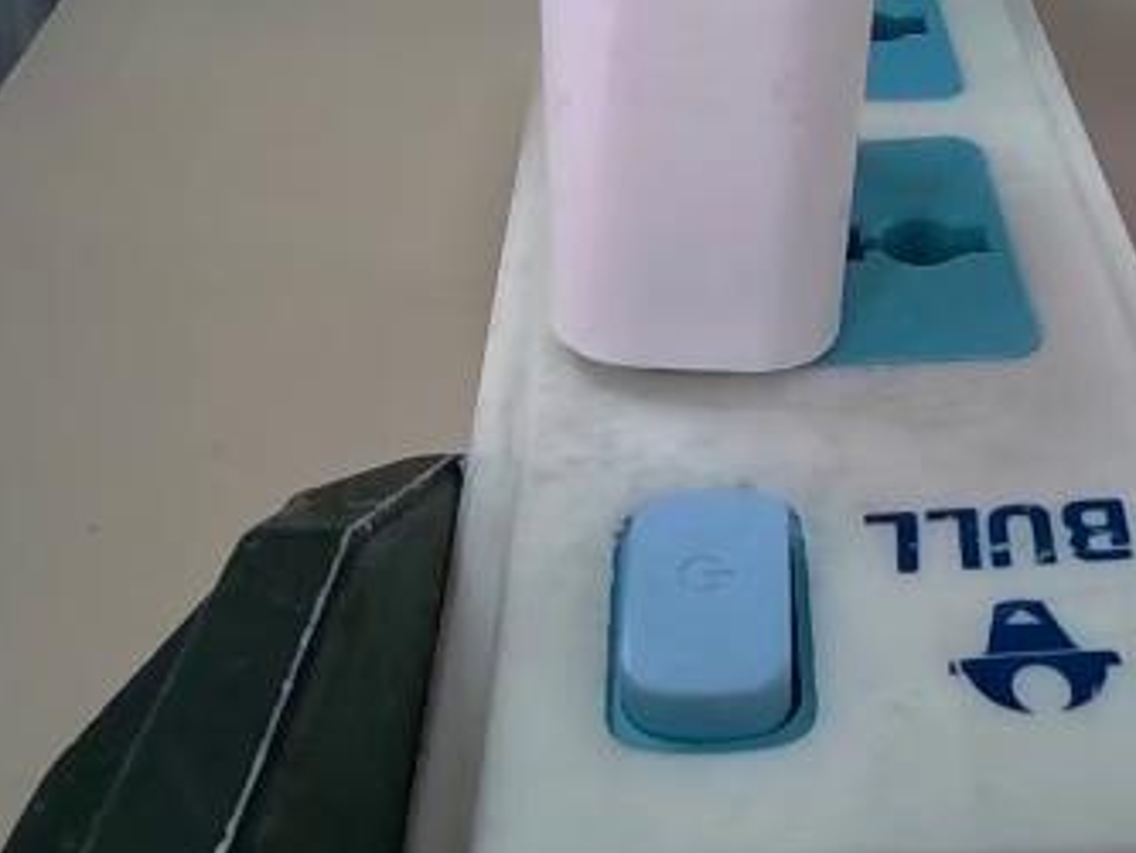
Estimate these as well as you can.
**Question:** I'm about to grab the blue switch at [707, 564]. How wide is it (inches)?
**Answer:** 0.4 in

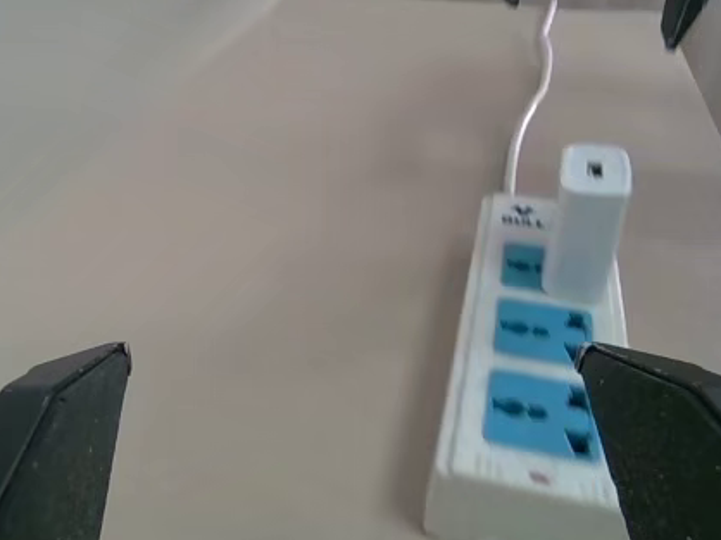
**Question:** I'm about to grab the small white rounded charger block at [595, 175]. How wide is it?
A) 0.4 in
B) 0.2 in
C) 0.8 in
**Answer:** C

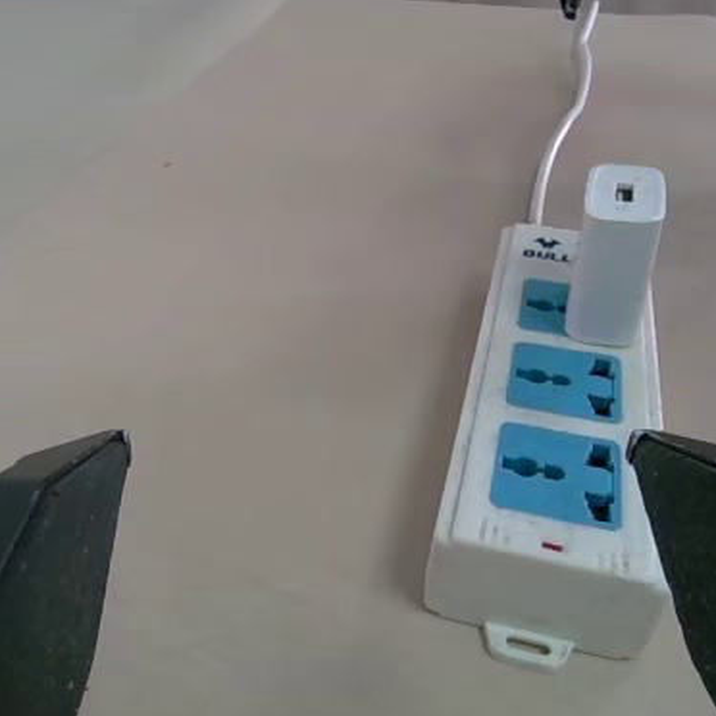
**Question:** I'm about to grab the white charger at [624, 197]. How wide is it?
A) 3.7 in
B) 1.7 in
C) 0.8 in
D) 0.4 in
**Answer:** C

